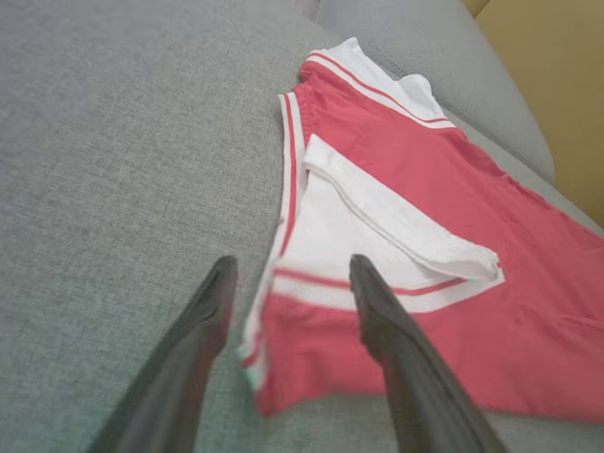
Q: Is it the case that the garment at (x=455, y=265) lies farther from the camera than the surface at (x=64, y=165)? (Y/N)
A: Y.
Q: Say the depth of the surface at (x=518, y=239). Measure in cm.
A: 26.6 centimetres.
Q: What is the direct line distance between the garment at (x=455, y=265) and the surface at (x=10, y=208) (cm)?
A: 21.7 centimetres.
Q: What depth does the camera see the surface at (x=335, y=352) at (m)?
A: 0.134 metres.
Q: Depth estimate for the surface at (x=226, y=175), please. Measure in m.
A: 0.154 metres.
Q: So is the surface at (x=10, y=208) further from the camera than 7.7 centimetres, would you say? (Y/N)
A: Y.
